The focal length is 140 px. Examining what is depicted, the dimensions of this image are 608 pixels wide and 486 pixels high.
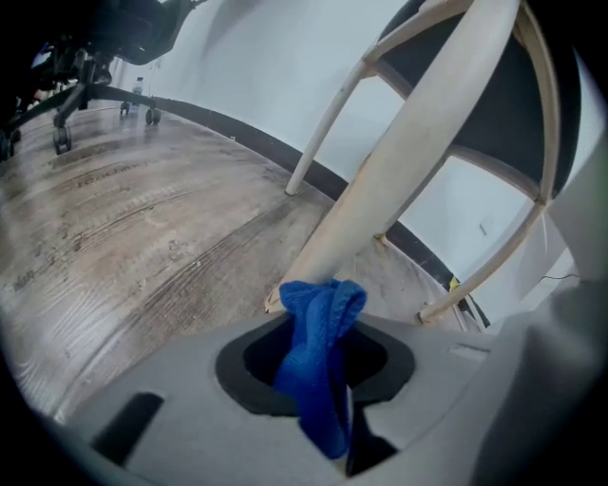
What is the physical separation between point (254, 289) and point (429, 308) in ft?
1.218

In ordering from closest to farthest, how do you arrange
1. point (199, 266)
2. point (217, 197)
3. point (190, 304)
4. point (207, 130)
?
point (190, 304) → point (199, 266) → point (217, 197) → point (207, 130)

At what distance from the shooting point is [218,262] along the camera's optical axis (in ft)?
0.449

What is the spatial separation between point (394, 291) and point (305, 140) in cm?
55.3

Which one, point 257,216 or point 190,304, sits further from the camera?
point 257,216

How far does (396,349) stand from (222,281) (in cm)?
14.6

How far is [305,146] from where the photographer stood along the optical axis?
0.465 m

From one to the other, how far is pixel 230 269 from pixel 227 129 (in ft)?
2.216

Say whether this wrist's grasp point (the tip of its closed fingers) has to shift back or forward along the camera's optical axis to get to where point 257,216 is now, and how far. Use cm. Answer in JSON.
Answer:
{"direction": "forward", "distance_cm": 11.8}

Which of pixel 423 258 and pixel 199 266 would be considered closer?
pixel 199 266

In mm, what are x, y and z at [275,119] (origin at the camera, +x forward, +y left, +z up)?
(437, 117, 462)

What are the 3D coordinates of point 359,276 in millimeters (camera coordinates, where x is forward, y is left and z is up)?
(269, -103, -70)

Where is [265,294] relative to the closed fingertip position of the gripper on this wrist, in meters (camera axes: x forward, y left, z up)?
(0.031, 0.051, -0.002)

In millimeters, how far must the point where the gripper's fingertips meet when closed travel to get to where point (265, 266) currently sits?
85

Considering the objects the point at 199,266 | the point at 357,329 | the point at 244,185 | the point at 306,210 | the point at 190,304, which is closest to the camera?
the point at 357,329

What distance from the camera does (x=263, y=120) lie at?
0.446 metres

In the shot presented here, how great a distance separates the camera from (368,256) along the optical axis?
34.7cm

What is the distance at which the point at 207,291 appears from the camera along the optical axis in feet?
0.364

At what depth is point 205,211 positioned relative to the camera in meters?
0.176

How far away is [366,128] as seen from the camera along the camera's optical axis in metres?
0.387

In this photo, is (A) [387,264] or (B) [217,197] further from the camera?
(A) [387,264]

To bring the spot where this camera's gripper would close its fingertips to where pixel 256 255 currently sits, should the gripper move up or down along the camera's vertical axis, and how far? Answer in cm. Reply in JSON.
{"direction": "up", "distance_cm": 3.5}

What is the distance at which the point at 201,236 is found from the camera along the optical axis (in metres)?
0.146

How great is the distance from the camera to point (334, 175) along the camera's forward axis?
484 mm

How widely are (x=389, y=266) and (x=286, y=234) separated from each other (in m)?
0.313

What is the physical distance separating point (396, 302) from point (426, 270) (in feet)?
1.486

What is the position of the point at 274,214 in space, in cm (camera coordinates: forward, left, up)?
(25.8, 6.1, 5.0)
